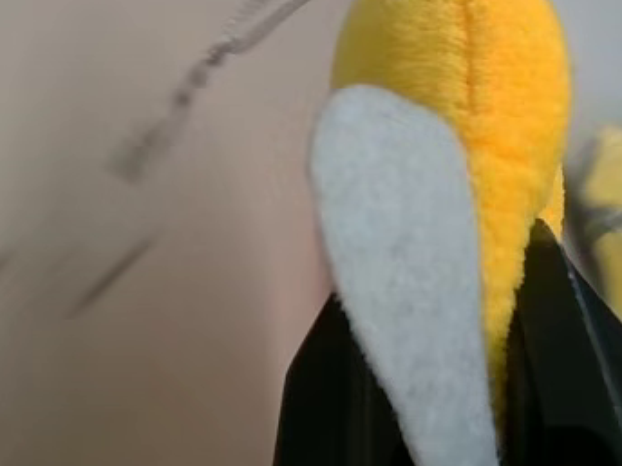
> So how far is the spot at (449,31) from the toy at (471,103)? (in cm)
0.9 cm
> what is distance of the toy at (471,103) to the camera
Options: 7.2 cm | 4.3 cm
7.2 cm
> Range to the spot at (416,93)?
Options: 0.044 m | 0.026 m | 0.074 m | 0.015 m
0.074 m
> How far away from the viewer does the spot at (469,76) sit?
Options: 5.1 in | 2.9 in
2.9 in
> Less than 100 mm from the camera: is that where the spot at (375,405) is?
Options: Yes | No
Yes
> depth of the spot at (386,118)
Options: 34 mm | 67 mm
67 mm
